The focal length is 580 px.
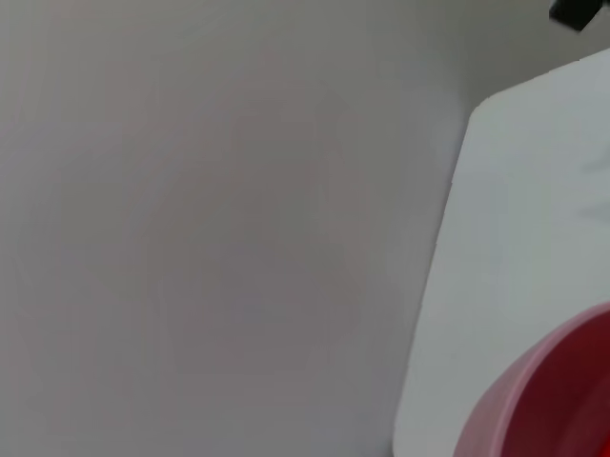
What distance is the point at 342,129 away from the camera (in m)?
0.53

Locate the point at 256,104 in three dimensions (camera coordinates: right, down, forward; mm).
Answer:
(-33, -101, 460)

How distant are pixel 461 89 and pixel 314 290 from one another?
1.048 ft

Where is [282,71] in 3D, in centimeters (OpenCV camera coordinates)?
(-1.3, -13.3, 48.6)

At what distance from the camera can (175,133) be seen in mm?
401

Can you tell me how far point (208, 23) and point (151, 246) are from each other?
17.9 cm

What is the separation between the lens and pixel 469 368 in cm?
45.5

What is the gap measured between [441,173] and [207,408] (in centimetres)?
35.4

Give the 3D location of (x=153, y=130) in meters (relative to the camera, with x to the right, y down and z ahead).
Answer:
(-0.097, -0.067, 0.390)

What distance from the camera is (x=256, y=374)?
0.41 meters

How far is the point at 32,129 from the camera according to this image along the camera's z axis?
33.5cm

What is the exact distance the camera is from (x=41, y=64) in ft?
1.14

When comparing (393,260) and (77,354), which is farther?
(393,260)

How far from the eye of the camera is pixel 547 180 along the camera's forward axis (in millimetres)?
512

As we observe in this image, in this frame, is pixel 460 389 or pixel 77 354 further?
pixel 460 389

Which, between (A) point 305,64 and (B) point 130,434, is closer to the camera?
(B) point 130,434

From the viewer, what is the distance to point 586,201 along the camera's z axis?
466 mm

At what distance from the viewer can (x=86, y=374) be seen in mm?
331

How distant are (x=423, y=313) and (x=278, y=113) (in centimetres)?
22.3

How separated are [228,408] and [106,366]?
0.09m

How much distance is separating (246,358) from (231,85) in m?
0.20
